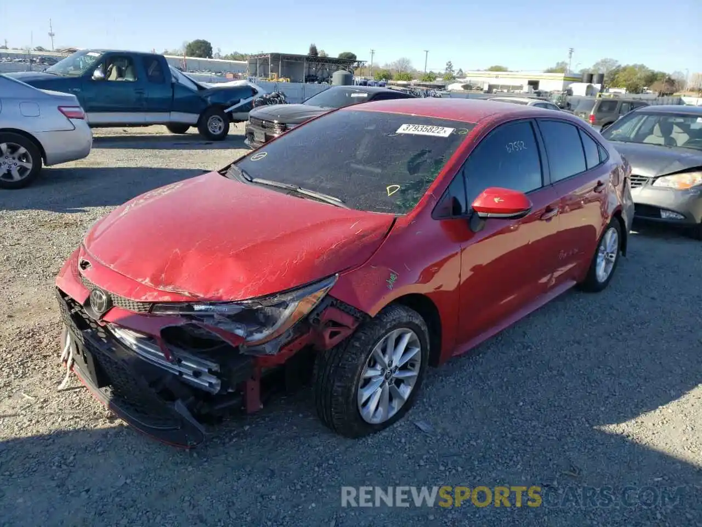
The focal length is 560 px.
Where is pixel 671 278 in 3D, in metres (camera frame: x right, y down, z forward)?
(3.35, 0.15, 5.89)

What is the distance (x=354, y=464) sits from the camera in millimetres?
2812

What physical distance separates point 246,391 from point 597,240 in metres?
3.54

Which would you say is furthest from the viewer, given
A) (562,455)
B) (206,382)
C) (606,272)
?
(606,272)

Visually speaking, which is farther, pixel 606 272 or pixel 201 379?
pixel 606 272

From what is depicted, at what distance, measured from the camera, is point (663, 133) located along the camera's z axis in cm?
830

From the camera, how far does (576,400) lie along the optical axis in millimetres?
3531

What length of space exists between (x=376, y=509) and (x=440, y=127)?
234 centimetres

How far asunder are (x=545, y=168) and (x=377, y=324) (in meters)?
2.07

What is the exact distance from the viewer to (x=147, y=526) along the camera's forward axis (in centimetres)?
236

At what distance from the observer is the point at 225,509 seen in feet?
8.13

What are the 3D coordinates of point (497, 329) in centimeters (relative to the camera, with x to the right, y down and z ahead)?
(98, 44, 378)

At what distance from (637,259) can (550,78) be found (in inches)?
2982

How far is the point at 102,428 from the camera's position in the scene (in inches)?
115

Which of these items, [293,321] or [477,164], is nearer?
[293,321]

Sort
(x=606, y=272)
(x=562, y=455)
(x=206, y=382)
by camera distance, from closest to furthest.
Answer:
(x=206, y=382)
(x=562, y=455)
(x=606, y=272)

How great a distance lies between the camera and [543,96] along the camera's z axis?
113 ft

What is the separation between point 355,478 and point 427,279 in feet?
3.51

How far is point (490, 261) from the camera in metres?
3.47

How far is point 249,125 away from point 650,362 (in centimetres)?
908

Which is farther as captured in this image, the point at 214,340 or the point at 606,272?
the point at 606,272

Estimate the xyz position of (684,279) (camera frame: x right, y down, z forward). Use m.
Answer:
(3.48, 0.17, 5.87)

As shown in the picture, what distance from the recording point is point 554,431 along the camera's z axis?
3195 millimetres
